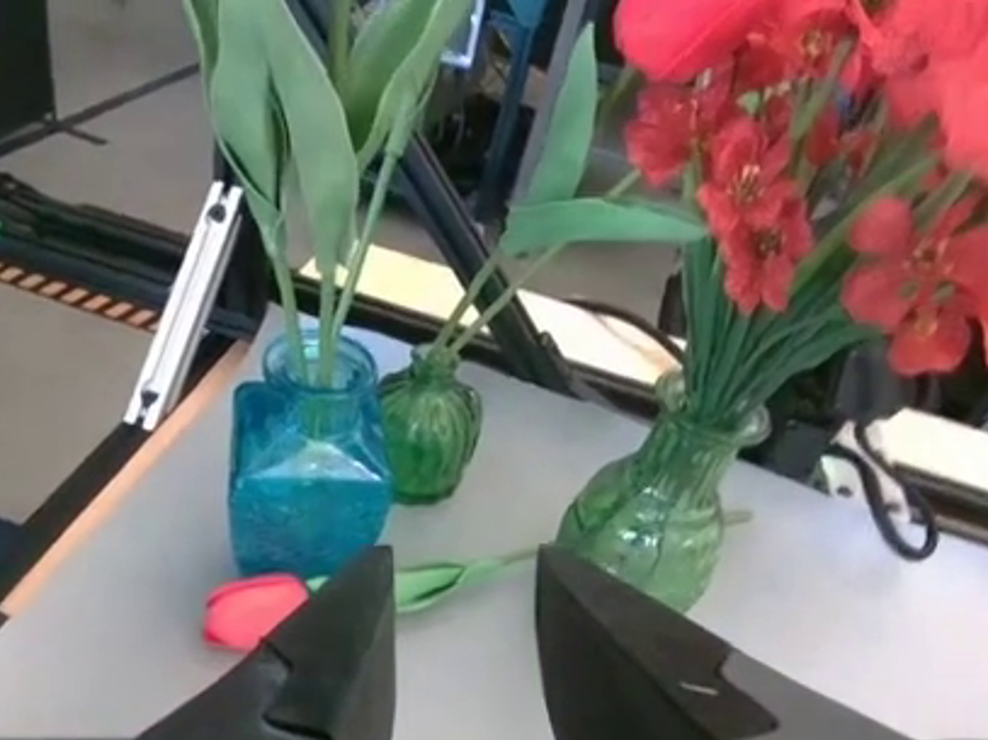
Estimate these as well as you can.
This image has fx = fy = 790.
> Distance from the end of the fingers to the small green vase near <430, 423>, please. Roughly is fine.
31 centimetres
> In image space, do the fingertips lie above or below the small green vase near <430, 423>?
below
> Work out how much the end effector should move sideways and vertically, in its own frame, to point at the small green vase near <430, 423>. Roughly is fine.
1 centimetre right / 8 centimetres down
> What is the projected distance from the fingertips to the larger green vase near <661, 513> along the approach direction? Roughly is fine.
22 centimetres
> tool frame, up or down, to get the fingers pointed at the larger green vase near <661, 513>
down
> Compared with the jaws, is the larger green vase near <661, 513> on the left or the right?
right
